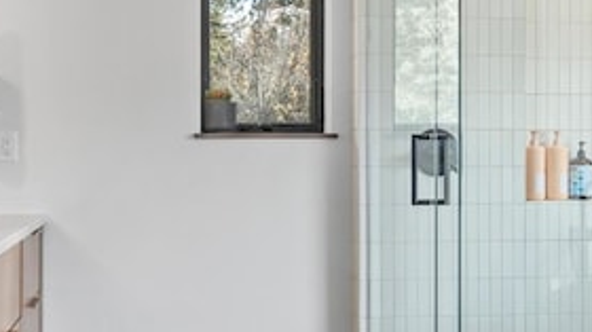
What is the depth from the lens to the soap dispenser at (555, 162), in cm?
267.8
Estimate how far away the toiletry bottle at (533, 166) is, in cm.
264.8
